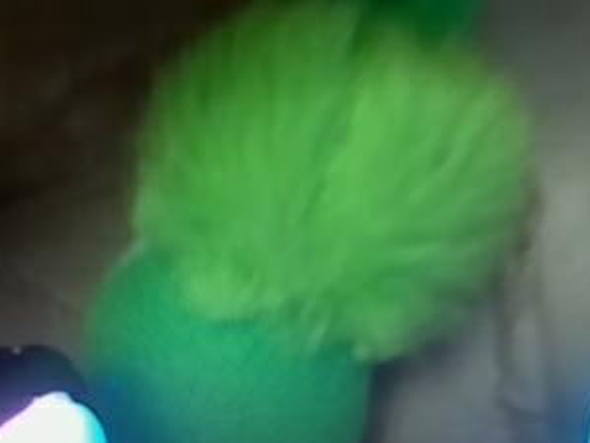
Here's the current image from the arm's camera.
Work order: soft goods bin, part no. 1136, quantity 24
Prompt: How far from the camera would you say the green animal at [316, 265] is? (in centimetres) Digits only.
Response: 6.4

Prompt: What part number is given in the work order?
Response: Part no. 1136

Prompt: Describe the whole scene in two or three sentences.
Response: A fluffy, bright green item fills much of the view, with a smoother, darker green rounded part below it. The picture is blurry, and the background is grey and dark brown. A dark shape with a bright, glowing patch sits in the lower left corner.

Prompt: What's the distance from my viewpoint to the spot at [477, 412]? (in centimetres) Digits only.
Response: 9.3

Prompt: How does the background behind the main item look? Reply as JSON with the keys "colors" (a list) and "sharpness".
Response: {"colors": ["grey", "dark brown"], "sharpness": "blurry"}

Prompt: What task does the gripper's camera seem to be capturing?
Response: Possibly handling or approaching a soft toy

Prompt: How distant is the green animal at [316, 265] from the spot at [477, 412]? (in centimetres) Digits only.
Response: 4.3

